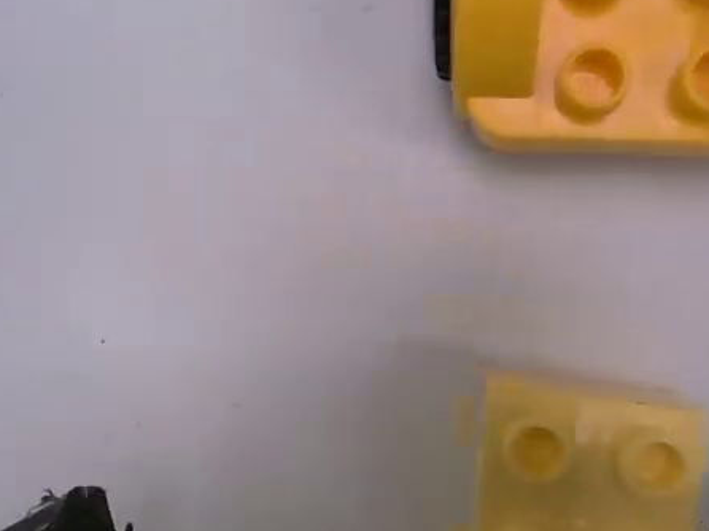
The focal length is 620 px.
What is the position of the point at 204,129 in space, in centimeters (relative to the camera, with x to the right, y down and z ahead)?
(-2.8, -2.5, 12.0)

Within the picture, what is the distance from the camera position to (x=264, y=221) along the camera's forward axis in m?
0.117

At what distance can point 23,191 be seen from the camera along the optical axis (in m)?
0.127

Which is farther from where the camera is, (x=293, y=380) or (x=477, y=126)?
(x=293, y=380)

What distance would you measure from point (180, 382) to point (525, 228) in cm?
7.0

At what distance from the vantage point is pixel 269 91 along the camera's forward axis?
0.118 m

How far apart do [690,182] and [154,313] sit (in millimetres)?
100

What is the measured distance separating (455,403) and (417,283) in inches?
0.88

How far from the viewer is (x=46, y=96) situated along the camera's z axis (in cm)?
12.7

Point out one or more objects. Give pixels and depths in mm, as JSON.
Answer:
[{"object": "studded yellow block", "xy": [584, 523], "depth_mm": 84}]

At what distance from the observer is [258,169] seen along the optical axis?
118 millimetres

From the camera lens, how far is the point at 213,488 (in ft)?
0.386

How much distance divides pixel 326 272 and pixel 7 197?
66 mm

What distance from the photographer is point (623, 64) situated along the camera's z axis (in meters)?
0.083

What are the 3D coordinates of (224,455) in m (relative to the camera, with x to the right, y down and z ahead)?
(-0.024, 0.036, 0.117)

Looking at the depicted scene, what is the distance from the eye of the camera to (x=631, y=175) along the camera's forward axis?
10.4 cm

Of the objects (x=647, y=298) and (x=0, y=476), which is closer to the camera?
(x=647, y=298)

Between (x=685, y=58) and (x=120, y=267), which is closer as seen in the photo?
(x=685, y=58)
